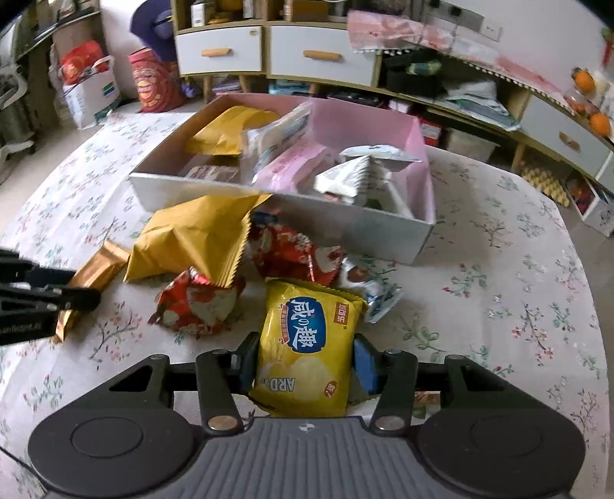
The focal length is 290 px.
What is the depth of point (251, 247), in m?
0.179
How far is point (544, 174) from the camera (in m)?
0.886
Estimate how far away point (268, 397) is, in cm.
11.0
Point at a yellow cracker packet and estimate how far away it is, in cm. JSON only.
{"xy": [303, 369], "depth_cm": 11.5}
